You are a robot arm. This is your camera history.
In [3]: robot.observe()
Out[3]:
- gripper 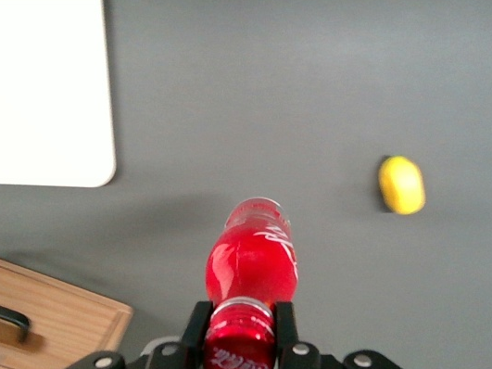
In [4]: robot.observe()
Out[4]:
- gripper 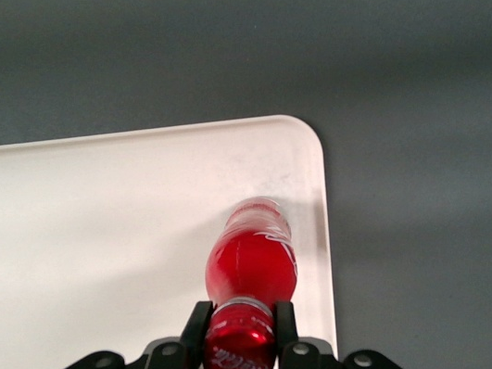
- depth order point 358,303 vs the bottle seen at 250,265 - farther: point 358,303
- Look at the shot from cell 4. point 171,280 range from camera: 31.2 centimeters
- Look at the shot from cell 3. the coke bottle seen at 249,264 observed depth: 16.3 centimeters
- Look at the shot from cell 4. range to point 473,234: 29.5 centimeters
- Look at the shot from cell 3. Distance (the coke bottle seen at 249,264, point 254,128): 34.0 centimeters
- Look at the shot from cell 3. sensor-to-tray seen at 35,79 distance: 45.9 centimeters
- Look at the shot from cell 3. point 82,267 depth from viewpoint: 53.5 centimeters
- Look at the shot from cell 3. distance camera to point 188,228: 52.3 centimeters
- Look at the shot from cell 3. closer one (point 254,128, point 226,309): point 226,309
